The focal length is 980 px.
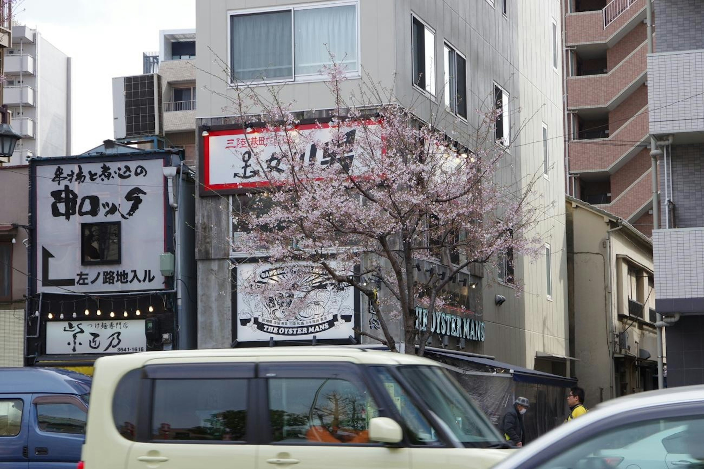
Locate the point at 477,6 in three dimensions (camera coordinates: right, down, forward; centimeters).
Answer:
(352, -639, 2759)

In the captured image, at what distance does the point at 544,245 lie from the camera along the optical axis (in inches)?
1243

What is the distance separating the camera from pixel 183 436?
8328mm

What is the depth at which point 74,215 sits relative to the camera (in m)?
24.2

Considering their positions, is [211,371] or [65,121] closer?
[211,371]

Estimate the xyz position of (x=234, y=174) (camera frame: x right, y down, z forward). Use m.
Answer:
(-2.62, -1.33, 21.89)

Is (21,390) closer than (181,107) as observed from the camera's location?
Yes

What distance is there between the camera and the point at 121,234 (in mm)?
23797

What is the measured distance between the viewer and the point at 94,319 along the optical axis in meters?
23.5

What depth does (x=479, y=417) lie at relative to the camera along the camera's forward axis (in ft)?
27.5

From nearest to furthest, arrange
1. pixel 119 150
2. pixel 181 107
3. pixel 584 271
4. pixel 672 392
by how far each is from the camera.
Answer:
pixel 672 392, pixel 119 150, pixel 584 271, pixel 181 107

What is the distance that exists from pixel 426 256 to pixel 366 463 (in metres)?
12.1

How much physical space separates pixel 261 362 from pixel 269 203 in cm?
1336

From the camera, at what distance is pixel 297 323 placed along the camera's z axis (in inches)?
840

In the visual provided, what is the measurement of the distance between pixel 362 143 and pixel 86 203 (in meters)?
8.16

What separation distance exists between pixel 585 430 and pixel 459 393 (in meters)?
4.48

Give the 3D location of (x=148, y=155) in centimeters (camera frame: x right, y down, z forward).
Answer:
(-498, -193, 2406)

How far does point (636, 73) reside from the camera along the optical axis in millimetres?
44688

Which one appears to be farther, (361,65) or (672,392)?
(361,65)

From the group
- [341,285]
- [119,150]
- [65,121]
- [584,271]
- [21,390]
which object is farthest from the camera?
[65,121]

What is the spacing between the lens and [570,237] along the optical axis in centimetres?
3700

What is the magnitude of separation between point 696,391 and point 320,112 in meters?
17.9

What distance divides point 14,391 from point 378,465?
8.17 meters
